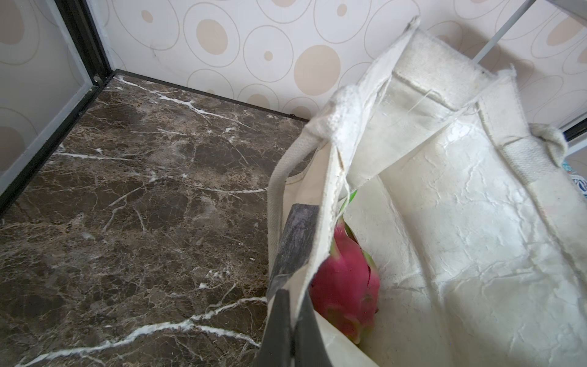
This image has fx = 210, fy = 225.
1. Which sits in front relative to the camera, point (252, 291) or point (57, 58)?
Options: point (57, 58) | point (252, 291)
point (252, 291)
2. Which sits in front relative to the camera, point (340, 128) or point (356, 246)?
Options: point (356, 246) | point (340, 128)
point (340, 128)
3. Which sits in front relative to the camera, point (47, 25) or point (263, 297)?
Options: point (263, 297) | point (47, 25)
point (263, 297)
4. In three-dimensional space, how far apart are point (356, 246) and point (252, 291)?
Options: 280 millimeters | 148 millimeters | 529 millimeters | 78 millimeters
148 millimeters
